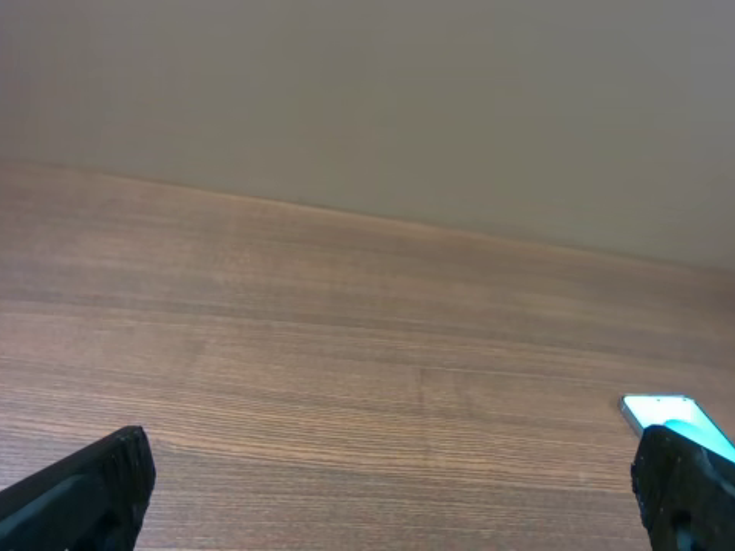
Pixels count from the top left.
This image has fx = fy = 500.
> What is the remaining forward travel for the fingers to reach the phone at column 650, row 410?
~23.1 centimeters.
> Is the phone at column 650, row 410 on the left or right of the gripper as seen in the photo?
Right.
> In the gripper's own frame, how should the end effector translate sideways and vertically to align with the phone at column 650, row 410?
Right by 19.8 centimeters, then down by 19.3 centimeters.
